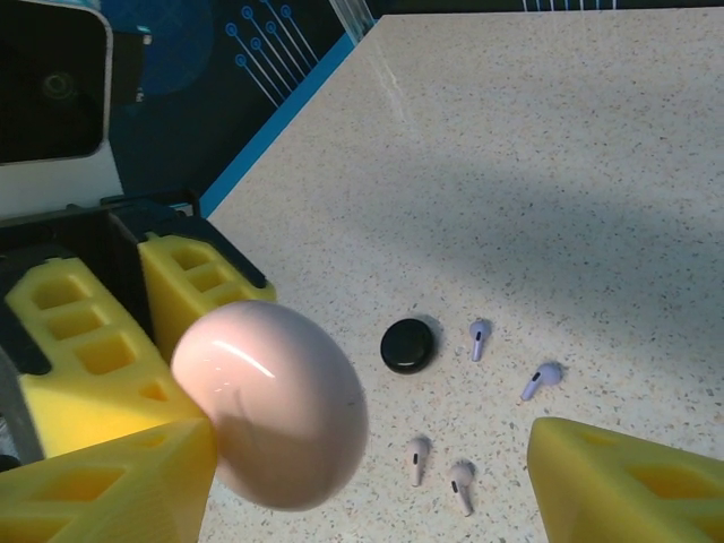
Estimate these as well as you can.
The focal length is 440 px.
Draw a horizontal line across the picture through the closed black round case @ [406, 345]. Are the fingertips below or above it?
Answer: below
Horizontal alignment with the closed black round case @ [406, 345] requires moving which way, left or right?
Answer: right
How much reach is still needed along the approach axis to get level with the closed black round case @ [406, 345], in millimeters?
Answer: 241 millimeters
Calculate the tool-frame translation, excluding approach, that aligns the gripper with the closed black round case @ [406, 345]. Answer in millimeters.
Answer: 34 millimeters right, then 146 millimeters down
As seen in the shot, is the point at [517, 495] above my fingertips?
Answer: no
